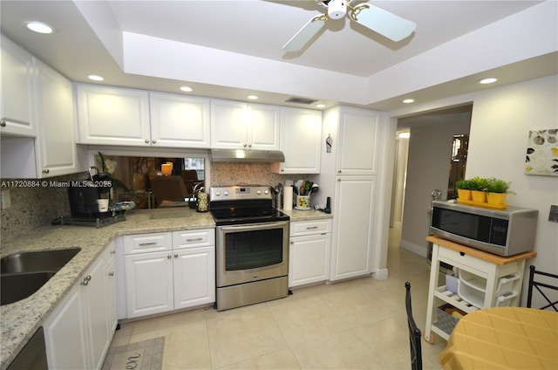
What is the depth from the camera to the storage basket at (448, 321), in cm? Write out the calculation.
Edge pixels: (452, 306), (438, 328)
True size parallel to the image plane ~ 21.5 cm
Size in pixels = sqrt((452 - 438)**2 + (328 - 306)**2) = 26 px
Focal length ~ 240 px
Distance = focal length * true size / size in pixels = 240 * 21.5 / 26 = 198.5 cm
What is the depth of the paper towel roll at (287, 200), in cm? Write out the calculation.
Edge pixels: (288, 185), (288, 211)
True size parallel to the image plane ~ 31.1 cm
Size in pixels = 211 - 185 = 26 px
Distance = focal length * true size / size in pixels = 240 * 31.1 / 26 = 287.1 cm
